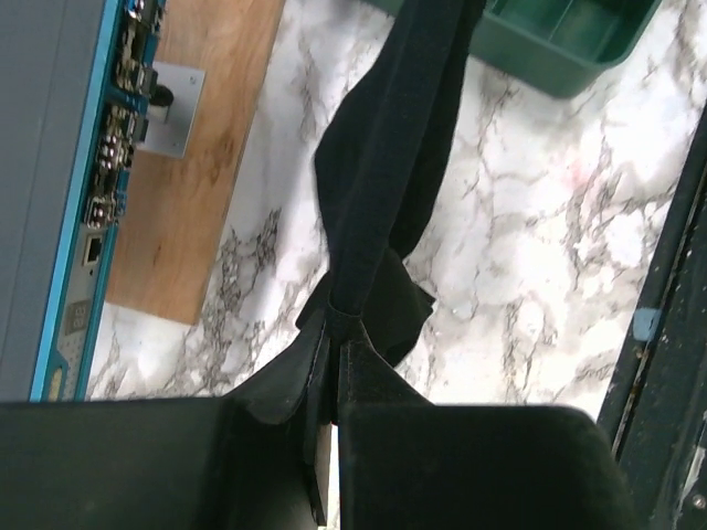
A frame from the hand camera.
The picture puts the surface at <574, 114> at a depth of 44 centimeters.
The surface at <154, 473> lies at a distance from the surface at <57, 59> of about 22 centimeters.
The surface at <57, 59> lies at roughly 18 centimeters from the camera.
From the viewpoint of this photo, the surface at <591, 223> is 44 centimeters away.
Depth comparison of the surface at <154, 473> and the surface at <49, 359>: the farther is the surface at <49, 359>.
